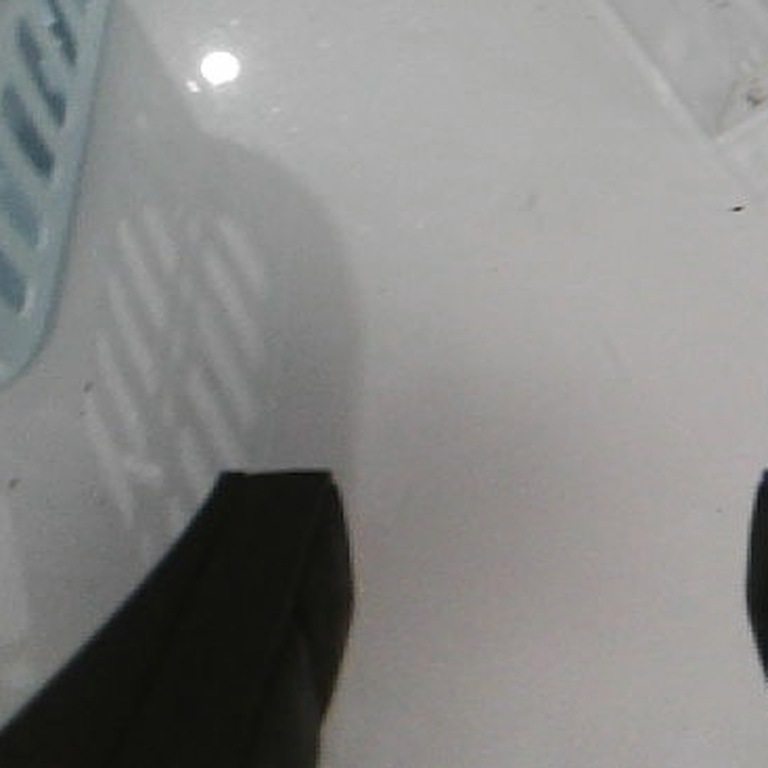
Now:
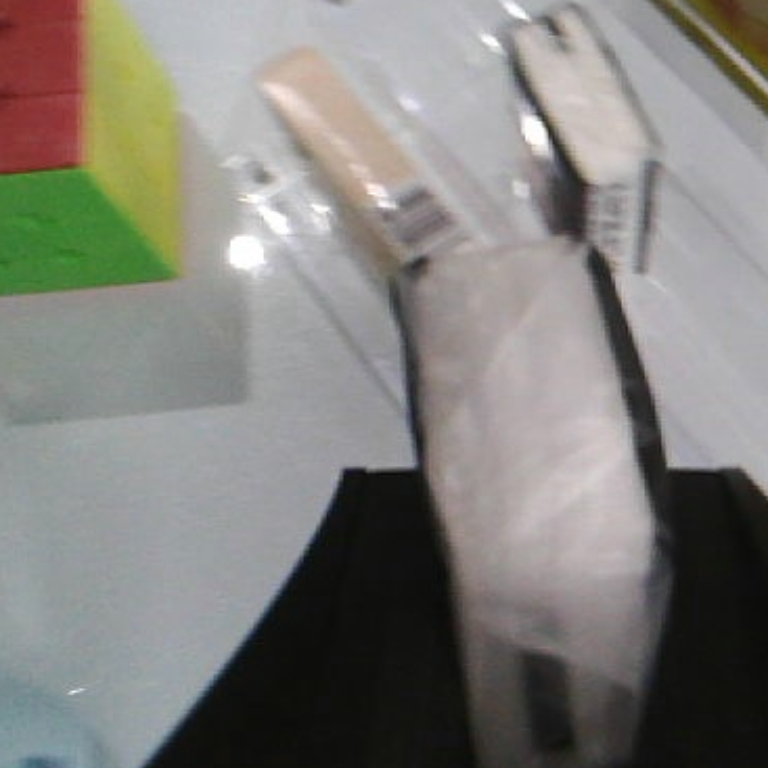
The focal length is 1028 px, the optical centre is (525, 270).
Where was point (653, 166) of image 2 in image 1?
out of view
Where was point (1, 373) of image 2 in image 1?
out of view
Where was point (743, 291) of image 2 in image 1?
out of view
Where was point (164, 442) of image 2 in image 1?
out of view
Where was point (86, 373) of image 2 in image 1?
out of view
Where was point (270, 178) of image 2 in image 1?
out of view
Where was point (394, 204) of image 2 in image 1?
out of view
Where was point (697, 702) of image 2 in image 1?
on the gripper
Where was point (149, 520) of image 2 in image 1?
out of view
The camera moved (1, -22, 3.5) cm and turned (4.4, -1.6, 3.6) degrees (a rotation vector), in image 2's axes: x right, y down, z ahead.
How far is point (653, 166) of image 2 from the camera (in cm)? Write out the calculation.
Same point in image 1: out of view, so can't triangulate
Depth: about 27.1 cm
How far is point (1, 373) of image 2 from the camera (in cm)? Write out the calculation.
Same point in image 1: out of view, so can't triangulate
Depth: about 39.7 cm
